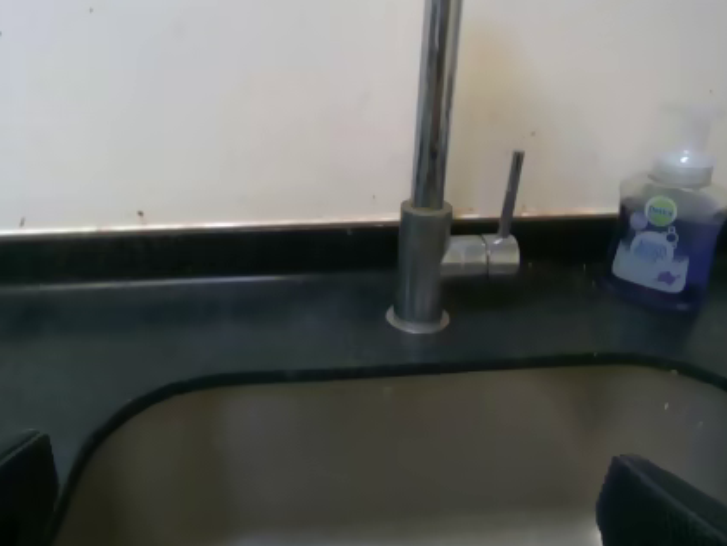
Input: Would you say point <69, 185> sits under 0.72m away from the camera? Format: JSON
Output: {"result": true}
Input: Not the pixel distance, the real one: how far is the soap bottle @ <667, 234> from the faucet @ <430, 132>? [m] Format: JSON
Output: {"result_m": 0.23}
Input: What's the difference between how far the soap bottle @ <667, 234> is and how far point <377, 489> is from the camera? [m] Format: JSON
Output: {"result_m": 0.08}
